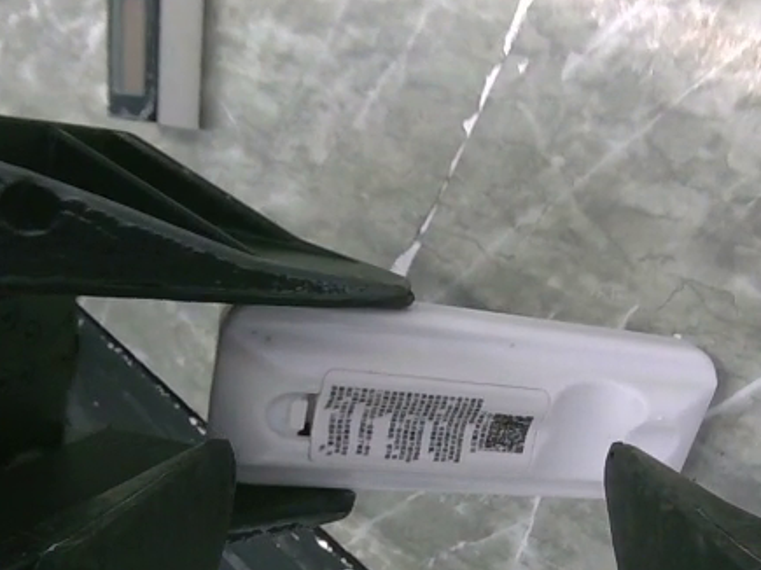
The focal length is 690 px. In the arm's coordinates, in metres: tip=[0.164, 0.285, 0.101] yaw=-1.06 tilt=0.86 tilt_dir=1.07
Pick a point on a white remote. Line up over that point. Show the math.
White remote: at (464, 415)
Spot straight below the gripper: (451, 442)
Offset right in the image ≈ 0.001 m
Offset up in the image ≈ 0.006 m
Image right, in the arm's axes = (cos(yaw), sin(yaw)) = (cos(-1.06), sin(-1.06)) = (0.489, -0.872)
Image up, in the arm's axes = (-sin(yaw), cos(yaw)) = (0.872, 0.489)
Move = offset right × image right + offset up × image up = 0.001 × (0.489, -0.872) + 0.006 × (0.872, 0.489) = (0.006, 0.002) m
Goal = tip + move = (0.164, 0.285) + (0.006, 0.002) = (0.170, 0.287) m
Distance to move = √(0.006² + 0.002²) = 0.006 m
Lined up to begin with (within 0.02 m)? 0.006 < 0.02, so yes
